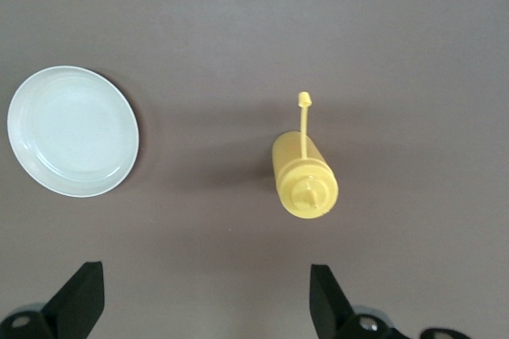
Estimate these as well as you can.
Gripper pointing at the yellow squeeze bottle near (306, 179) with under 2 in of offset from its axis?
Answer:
nope
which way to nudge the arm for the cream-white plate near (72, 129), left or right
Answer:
left
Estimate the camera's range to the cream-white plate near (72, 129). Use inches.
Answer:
21.1 in
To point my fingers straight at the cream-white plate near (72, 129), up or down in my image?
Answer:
up
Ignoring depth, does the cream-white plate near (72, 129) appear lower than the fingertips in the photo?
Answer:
nope
